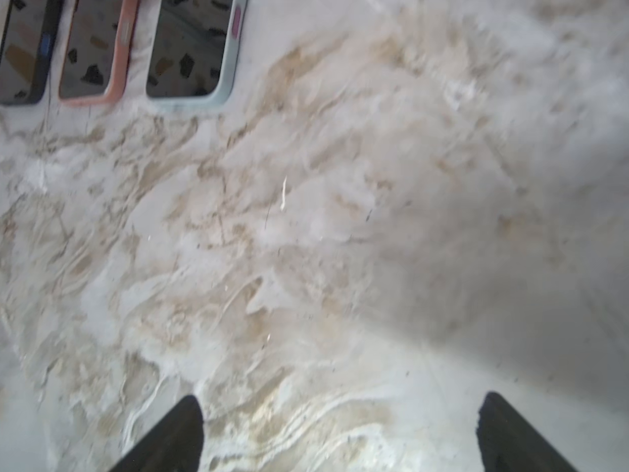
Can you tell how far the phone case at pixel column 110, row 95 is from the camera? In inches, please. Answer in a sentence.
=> I'd say 10.4 inches.
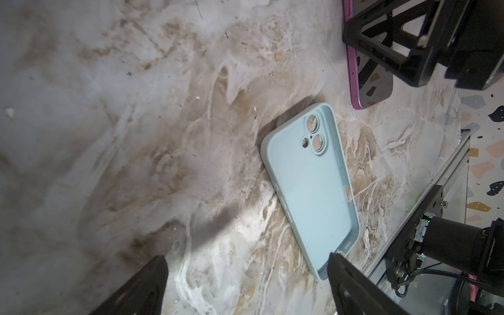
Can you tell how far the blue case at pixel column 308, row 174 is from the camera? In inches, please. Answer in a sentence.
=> I'd say 6.2 inches.
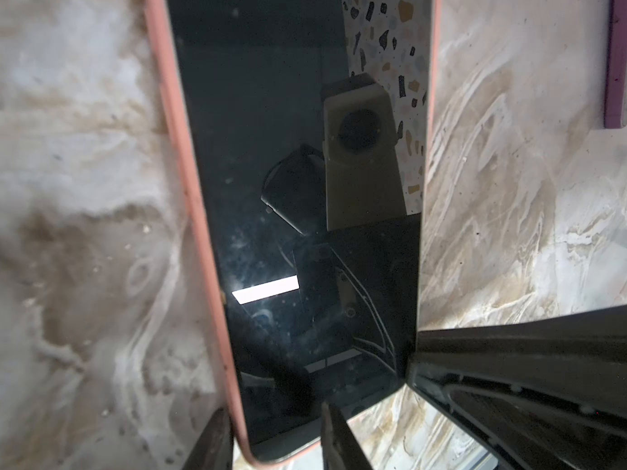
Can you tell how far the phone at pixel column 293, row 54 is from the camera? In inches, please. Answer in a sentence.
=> I'd say 3.0 inches.
